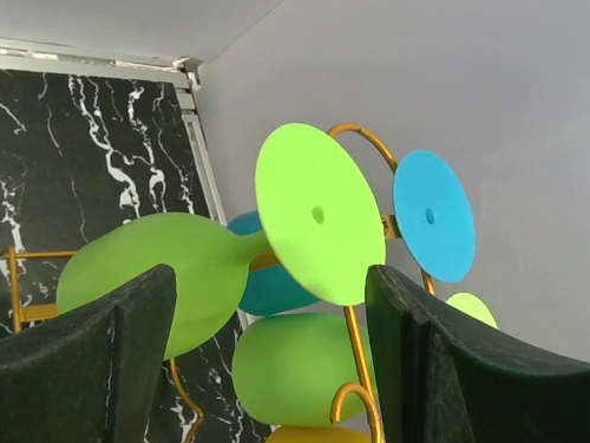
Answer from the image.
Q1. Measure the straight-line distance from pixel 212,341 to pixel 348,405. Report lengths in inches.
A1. 10.9 in

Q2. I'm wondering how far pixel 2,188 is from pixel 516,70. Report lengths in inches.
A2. 17.7 in

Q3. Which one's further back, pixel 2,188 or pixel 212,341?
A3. pixel 212,341

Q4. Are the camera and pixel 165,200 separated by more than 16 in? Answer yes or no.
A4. yes

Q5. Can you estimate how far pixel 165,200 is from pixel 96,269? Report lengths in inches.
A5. 12.1 in

